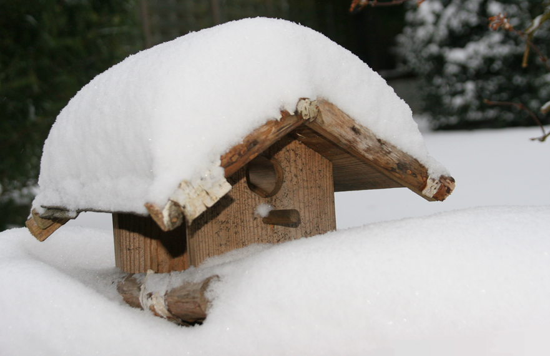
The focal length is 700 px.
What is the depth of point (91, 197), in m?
0.641
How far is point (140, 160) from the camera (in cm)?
57.4
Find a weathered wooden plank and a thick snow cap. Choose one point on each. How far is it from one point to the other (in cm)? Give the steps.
Weathered wooden plank: pixel (230, 163), depth ≈ 57.8 cm
Thick snow cap: pixel (205, 112), depth ≈ 57.8 cm
Offset in the image plane ≈ 4.7 cm
Depth offset = 57.8 - 57.8 = 0.0 cm
Distance = sqrt(offset in the image plane^2 + depth offset^2) = sqrt(4.7^2 + 0.0^2) = 4.7 cm
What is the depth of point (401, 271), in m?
0.607
